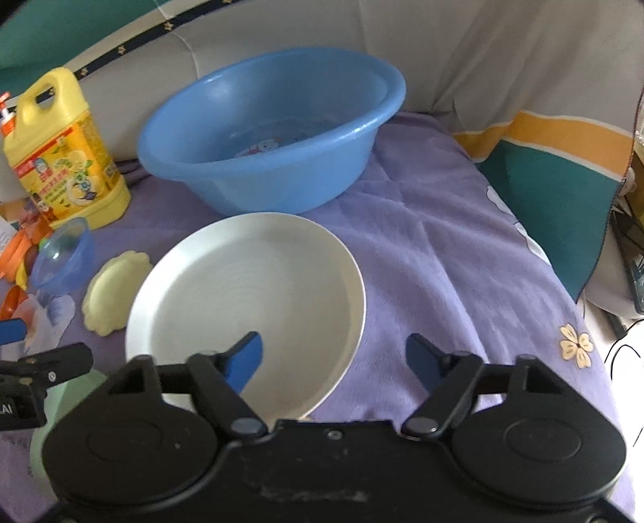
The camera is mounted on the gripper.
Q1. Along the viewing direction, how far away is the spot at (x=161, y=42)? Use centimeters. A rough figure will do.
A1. 26 centimeters

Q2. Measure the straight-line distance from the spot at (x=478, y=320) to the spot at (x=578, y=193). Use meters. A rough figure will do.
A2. 0.23 meters

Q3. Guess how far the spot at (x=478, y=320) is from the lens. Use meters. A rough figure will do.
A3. 0.18 meters

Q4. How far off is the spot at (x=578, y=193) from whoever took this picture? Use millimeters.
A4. 247 millimeters

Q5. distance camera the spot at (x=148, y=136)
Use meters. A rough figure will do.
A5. 0.22 meters

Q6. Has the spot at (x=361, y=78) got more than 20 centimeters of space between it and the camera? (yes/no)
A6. yes

